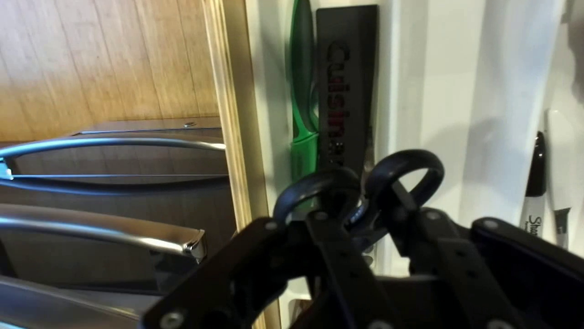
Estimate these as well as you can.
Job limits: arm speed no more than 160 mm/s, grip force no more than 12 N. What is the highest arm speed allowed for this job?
The arm may move at no more than 160 mm/s.

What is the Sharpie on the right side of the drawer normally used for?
It is used for writing or drawing marks on surfaces.

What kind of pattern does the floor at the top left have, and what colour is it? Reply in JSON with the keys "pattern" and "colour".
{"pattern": "wood grain with plank lines", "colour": "light brown"}

At what distance from the camera does the green utensil at 302,101 appear?
27.1cm

Is pixel 229,263 or is pixel 390,75 the farther one from the camera?
pixel 390,75

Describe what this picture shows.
A black gripper reaches over an open white drawer holding a green utensil, a black item and some pens, with a wood floor and metal handles to the left.

